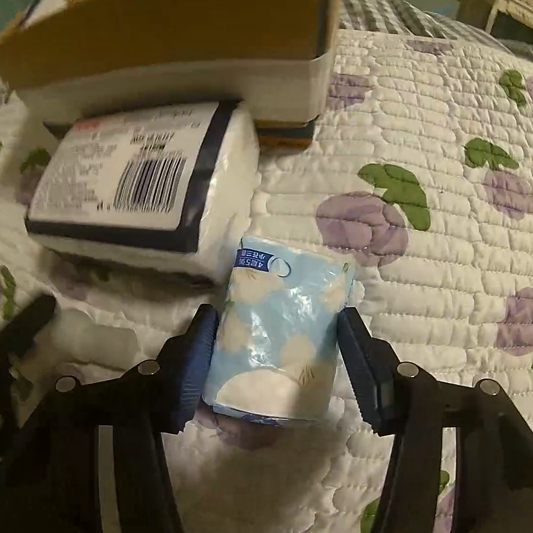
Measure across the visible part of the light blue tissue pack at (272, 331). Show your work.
Actual size ≈ 4.6 cm
Endpoints: (220, 320), (336, 345)
Size in the image = sqrt((336 - 220)^2 + (345 - 320)^2) = 119 px
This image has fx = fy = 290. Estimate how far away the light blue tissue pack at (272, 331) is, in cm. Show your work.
Depth = focal length * actual size / size in the image = 290 * 4.6 / 119 = 11.2 cm
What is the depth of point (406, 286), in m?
0.130
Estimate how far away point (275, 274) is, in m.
0.115
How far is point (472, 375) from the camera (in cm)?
11.1
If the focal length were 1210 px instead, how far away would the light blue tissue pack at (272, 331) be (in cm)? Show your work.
Depth = focal length * actual size / size in the image = 1210 * 4.6 / 119 = 46.8 cm
